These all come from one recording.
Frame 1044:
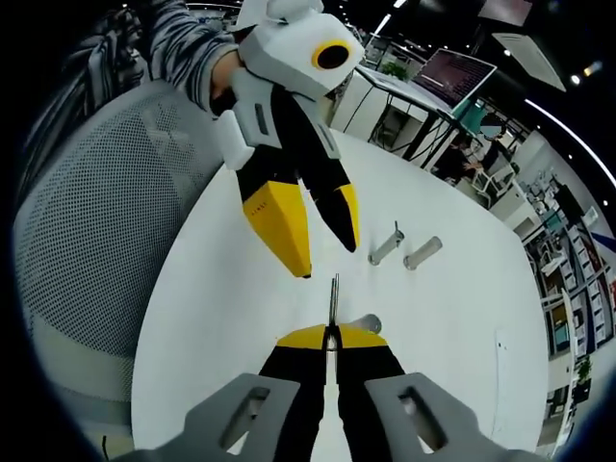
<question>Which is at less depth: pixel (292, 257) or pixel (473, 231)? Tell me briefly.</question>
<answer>The closer one is pixel (292, 257).</answer>
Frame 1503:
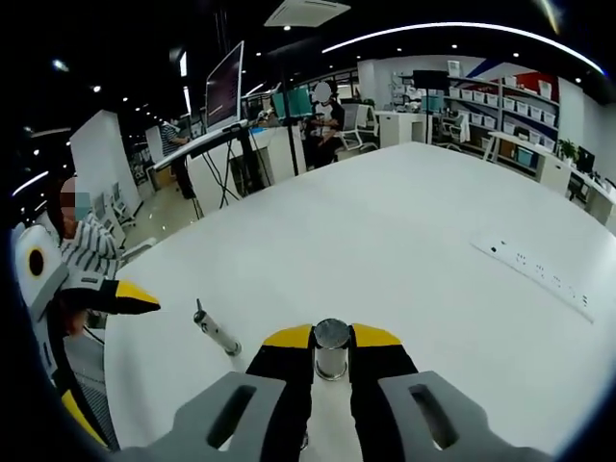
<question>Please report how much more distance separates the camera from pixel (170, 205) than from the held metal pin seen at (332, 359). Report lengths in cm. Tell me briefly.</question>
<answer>Pixel (170, 205) sits 256.3 cm further back.</answer>
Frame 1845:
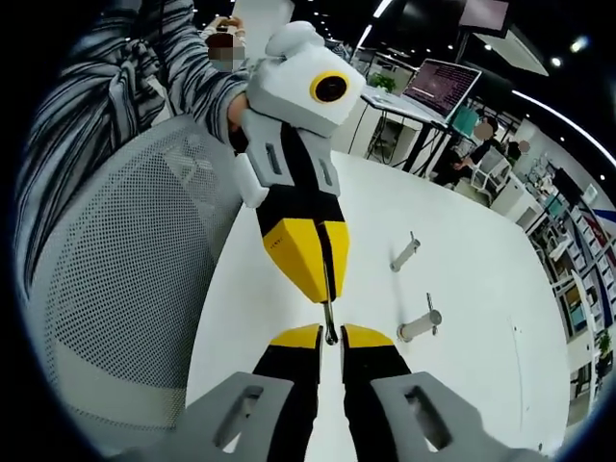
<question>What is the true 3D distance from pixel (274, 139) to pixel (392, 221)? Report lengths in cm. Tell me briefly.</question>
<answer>Just about 30.1 cm.</answer>
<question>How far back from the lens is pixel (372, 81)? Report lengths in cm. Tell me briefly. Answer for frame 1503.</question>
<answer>Estimated at 442.5 cm.</answer>
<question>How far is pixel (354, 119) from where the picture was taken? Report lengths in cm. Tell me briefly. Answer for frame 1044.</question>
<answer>It's 170.6 cm away.</answer>
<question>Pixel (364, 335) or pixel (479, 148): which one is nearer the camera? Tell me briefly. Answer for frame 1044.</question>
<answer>Looks like pixel (364, 335).</answer>
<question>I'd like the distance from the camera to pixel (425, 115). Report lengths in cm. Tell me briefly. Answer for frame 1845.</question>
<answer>Roughly 47.0 cm from the viewpoint.</answer>
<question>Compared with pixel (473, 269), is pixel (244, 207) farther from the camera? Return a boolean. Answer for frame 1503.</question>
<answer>true</answer>
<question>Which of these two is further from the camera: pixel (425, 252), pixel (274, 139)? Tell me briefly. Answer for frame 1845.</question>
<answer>Pixel (425, 252) is the more distant one.</answer>
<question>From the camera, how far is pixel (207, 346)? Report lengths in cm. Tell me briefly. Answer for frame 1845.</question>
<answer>I'd estimate 16.8 cm.</answer>
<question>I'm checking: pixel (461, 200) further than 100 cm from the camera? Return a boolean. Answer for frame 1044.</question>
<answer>false</answer>
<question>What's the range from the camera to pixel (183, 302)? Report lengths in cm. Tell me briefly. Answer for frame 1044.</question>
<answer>About 16.4 cm from the camera.</answer>
